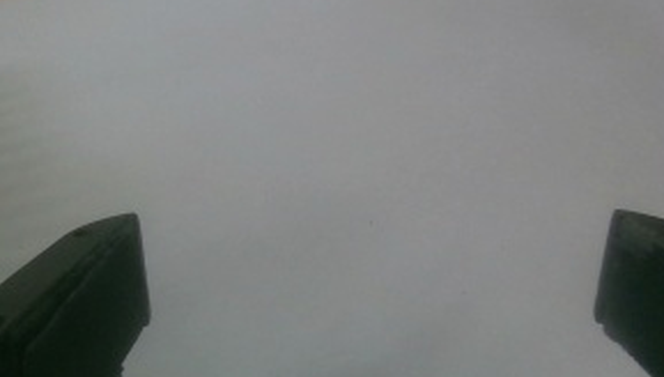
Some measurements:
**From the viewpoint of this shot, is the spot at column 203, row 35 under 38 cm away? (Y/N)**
Y

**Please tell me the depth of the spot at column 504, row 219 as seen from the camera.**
About 20.2 cm from the camera.

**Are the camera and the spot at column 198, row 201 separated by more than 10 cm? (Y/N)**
Y

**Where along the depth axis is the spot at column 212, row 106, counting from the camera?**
Approximately 25.0 cm.

